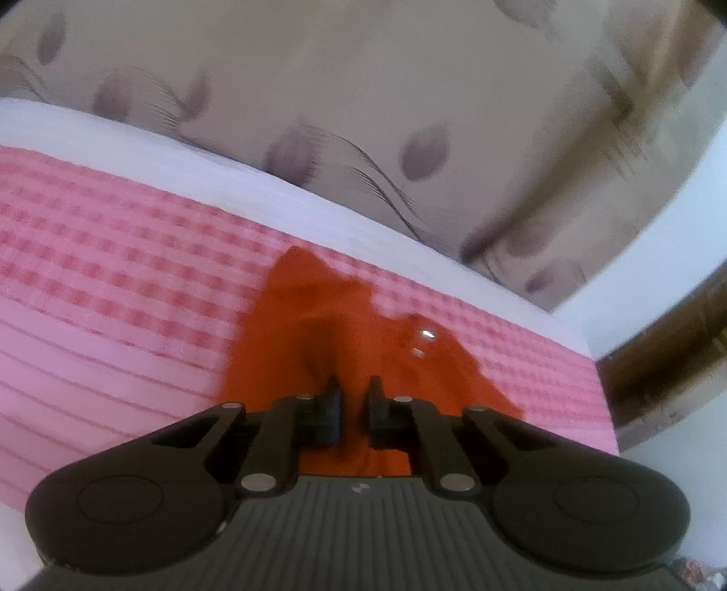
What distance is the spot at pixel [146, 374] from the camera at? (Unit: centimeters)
19.1 centimeters
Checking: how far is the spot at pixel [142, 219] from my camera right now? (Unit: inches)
9.8 inches
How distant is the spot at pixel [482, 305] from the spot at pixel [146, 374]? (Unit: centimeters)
40.9 centimeters
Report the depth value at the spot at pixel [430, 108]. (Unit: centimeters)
31.8 centimeters
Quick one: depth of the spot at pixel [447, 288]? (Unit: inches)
16.8 inches
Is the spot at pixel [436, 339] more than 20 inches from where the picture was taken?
no
